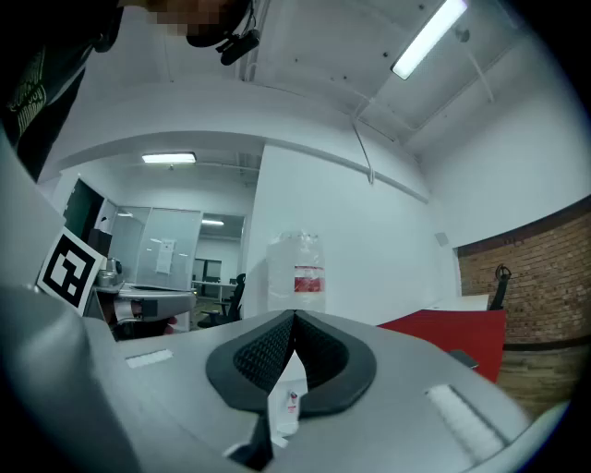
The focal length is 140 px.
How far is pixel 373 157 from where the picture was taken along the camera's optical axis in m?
1.191

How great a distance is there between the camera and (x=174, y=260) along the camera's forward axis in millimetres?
2107

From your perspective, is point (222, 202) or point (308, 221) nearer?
point (308, 221)

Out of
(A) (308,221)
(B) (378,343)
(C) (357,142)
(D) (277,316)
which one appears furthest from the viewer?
(C) (357,142)

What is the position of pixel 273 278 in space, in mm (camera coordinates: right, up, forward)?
(-86, -160, 517)

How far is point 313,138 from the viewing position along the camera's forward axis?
1.013 m

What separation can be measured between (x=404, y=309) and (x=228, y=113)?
2171 mm

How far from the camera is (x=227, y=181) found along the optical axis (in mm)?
2596

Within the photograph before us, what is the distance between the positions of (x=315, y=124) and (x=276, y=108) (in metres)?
0.390

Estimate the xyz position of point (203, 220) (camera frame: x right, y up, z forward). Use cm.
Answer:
(-184.7, 32.7, 248.1)

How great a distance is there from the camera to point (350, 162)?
107.2 centimetres

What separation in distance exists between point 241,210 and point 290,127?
191.1 centimetres

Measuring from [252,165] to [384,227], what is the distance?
7.593ft

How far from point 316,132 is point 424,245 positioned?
1567 mm

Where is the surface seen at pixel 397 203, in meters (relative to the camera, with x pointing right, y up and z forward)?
(1.003, 0.327, 1.187)

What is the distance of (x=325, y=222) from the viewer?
0.889 meters

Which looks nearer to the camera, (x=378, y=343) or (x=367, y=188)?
(x=378, y=343)

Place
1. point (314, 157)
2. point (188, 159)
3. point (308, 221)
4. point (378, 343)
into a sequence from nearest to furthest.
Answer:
point (378, 343) → point (308, 221) → point (314, 157) → point (188, 159)

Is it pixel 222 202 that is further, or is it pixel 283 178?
pixel 222 202

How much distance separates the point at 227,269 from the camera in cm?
263.8

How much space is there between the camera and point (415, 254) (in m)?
1.097

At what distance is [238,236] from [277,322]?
2955 millimetres

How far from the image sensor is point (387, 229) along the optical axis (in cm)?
104.8
